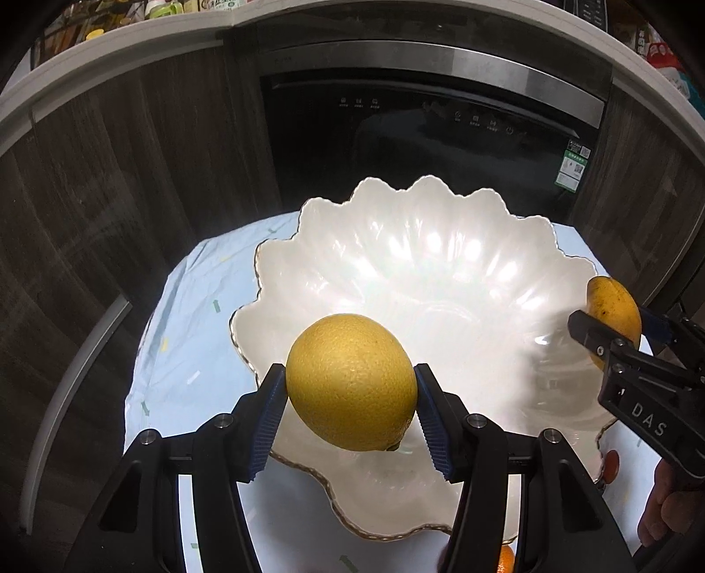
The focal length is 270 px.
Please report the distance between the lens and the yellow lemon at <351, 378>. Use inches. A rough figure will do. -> 4 inches
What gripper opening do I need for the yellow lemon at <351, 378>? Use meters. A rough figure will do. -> 0.05 meters
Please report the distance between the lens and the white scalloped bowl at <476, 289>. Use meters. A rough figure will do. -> 0.24 meters
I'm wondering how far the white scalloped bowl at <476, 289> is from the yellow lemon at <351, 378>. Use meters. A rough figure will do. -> 0.19 meters
